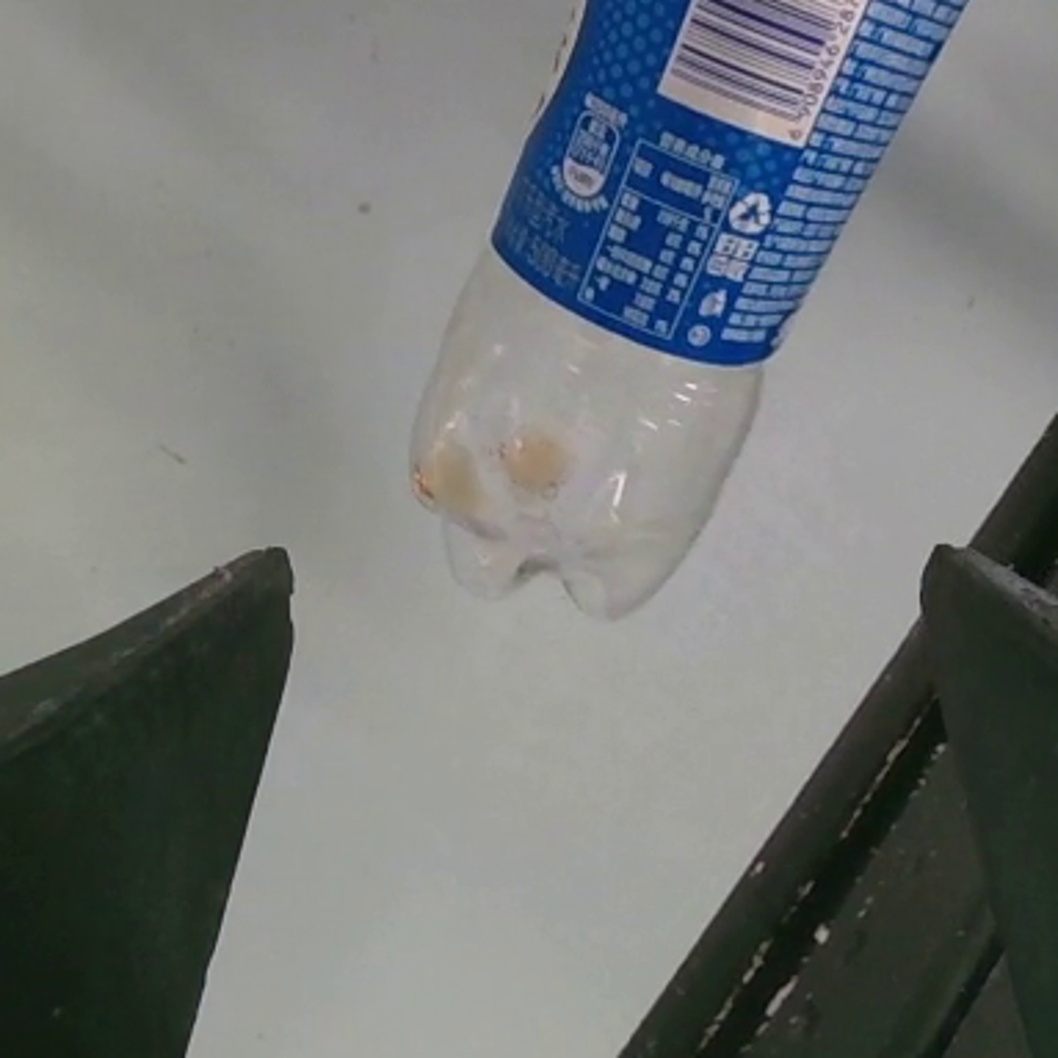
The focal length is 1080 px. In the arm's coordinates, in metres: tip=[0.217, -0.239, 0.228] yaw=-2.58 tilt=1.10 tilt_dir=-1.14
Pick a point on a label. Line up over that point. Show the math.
Label: at (766, 20)
Going straight down, the gripper lands at: (457, 623)
Offset right in the image ~ 0.022 m
Offset up in the image ~ 0.080 m
Image right, in the arm's axes = (cos(yaw), sin(yaw)) = (cos(-2.58), sin(-2.58)) = (-0.846, -0.533)
Image up, in the arm's axes = (-sin(yaw), cos(yaw)) = (0.533, -0.846)
Move = offset right * image right + offset up * image up = 0.022 * (-0.846, -0.533) + 0.080 * (0.533, -0.846) = (0.024, -0.079) m
Goal = tip + move = (0.217, -0.239) + (0.024, -0.079) = (0.241, -0.318) m
Distance to move = sqrt(0.024**2 + (-0.079)**2) = 0.083 m
Lined up before moving (within 0.02 m)? 0.083 >= 0.02, so no
